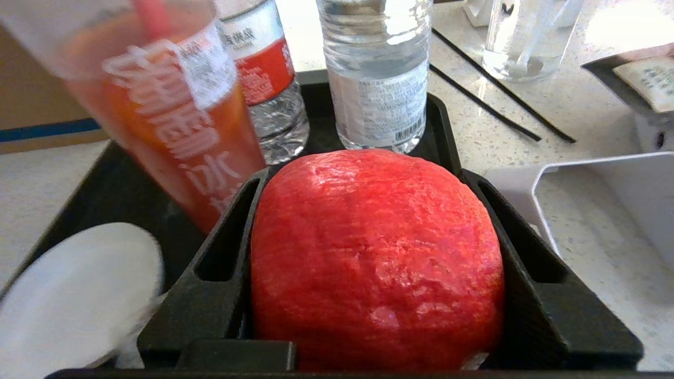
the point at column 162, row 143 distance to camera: 15.9 cm
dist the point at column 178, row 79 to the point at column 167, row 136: 2.9 cm
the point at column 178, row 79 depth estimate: 14.0 cm
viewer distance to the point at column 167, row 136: 15.5 cm
